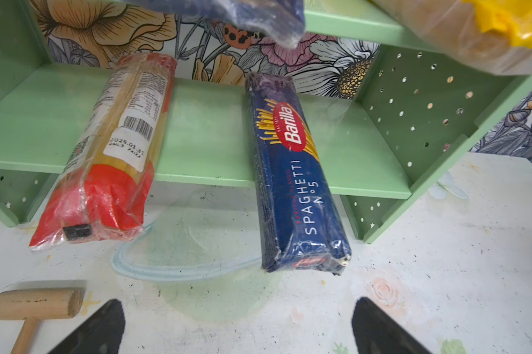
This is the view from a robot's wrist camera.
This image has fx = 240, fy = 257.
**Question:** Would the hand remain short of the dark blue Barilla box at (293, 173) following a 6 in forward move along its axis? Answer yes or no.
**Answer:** No.

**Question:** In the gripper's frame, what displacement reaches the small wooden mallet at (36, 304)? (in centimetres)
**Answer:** It's 20.6 cm to the left, 12.7 cm down and 10.3 cm forward in the gripper's frame.

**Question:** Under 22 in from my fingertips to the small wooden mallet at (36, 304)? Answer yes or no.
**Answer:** Yes.

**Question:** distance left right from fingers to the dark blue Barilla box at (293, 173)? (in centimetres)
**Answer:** Approximately 5.0 cm to the right.

